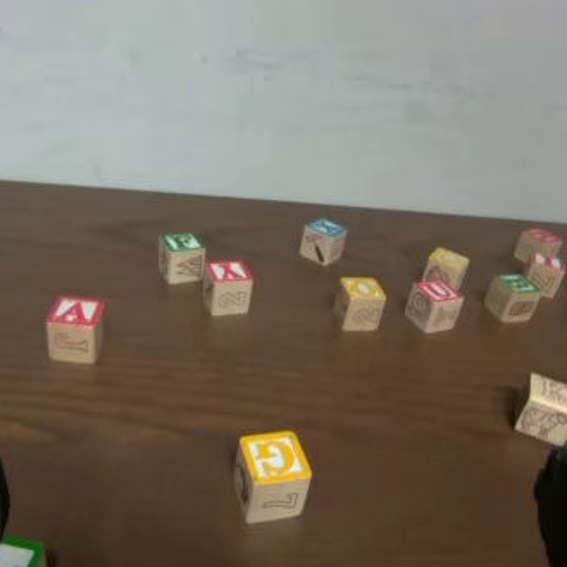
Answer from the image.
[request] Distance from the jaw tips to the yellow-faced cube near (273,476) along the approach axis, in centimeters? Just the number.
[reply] 12.9
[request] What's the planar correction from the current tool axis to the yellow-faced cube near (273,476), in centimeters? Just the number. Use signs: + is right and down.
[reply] [0.3, 12.9]
